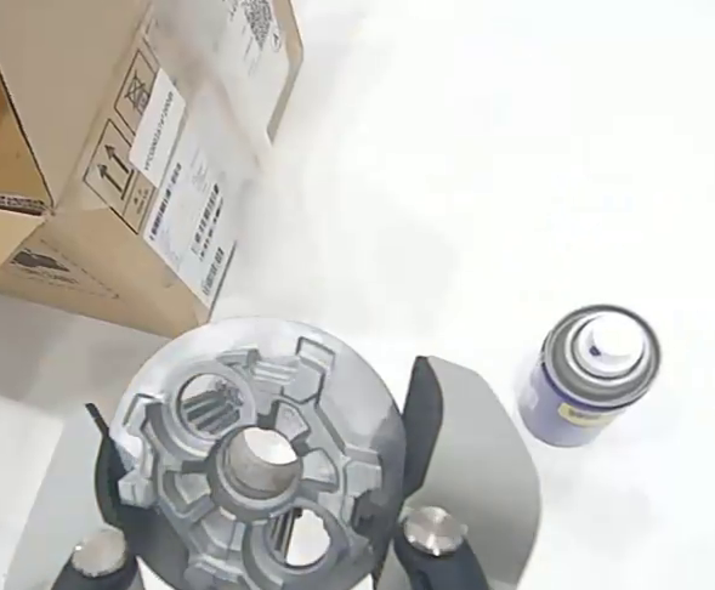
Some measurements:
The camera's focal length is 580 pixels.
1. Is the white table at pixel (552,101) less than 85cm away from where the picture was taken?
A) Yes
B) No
A)
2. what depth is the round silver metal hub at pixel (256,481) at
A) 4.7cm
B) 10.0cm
B)
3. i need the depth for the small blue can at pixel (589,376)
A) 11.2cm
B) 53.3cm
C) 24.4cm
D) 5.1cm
C)
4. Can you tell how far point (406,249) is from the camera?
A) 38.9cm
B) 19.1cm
A)
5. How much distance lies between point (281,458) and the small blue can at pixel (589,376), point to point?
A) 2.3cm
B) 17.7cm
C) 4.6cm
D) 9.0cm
B)
